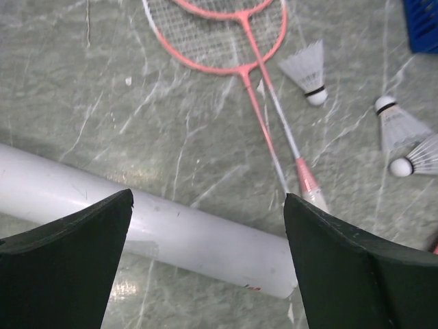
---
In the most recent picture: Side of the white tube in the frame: left.
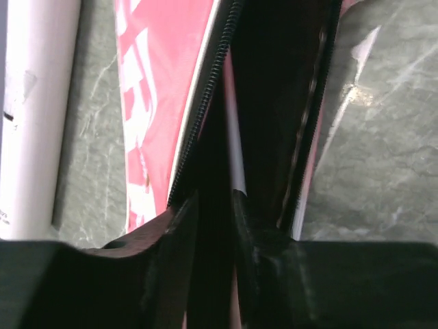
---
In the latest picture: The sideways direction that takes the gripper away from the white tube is right.
